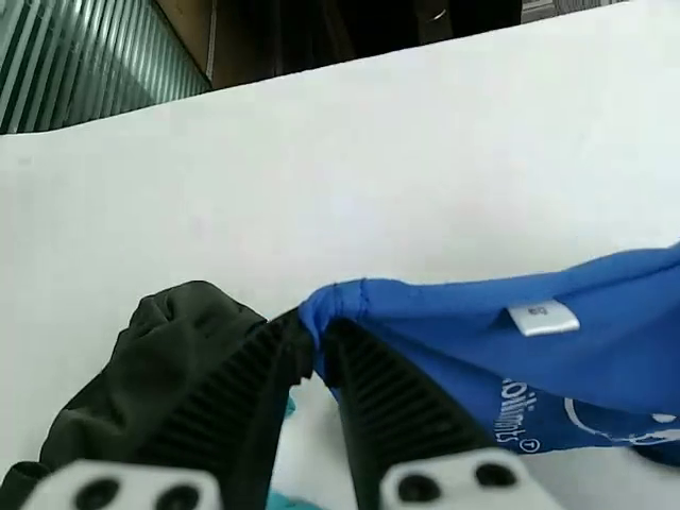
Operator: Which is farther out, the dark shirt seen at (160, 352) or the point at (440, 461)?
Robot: Given the dark shirt seen at (160, 352) and the point at (440, 461), the farther one from the lens is the dark shirt seen at (160, 352).
